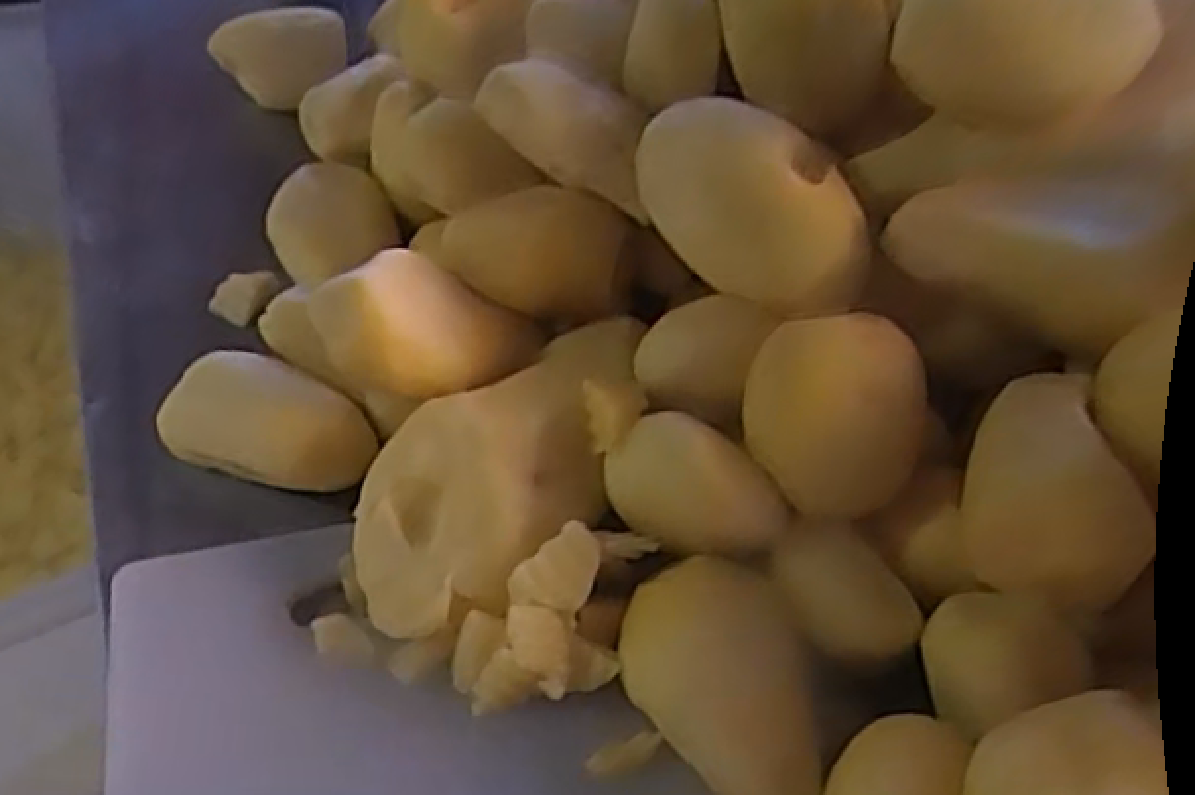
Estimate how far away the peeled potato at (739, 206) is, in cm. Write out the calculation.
Opposite edges: (659, 113), (851, 304)
Physical span ≈ 9.7 cm
Apparent span = √((851 - 659)² + (304 - 113)²) = 271 px
Focal length ≈ 1110 px
Distance from the camera = focal length × physical span / apparent span = 1110 × 9.7 / 271 = 39.7 cm
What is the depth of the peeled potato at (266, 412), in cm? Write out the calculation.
Opposite edges: (168, 394), (376, 454)
Physical span ≈ 9.0 cm
Apparent span = √((376 - 168)² + (454 - 394)²) = 216 px
Distance from the camera = focal length × physical span / apparent span = 1110 × 9.0 / 216 = 46.2 cm
